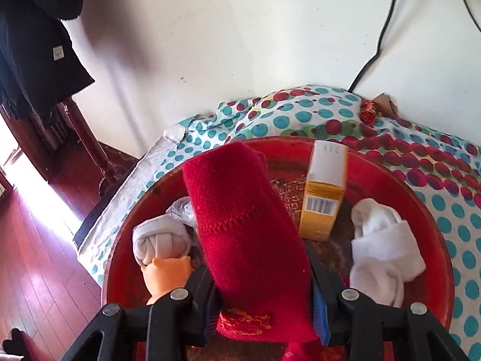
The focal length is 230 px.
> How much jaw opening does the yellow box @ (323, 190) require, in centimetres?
3.0 centimetres.
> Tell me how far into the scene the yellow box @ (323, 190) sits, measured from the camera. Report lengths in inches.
6.6 inches.
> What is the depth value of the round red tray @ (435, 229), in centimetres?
17.9 centimetres.
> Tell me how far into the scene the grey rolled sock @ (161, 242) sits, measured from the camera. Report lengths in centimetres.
19.3 centimetres.
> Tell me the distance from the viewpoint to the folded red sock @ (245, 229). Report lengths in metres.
0.083 metres.
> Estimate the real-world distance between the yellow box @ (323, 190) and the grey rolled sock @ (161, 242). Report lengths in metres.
0.147 metres.
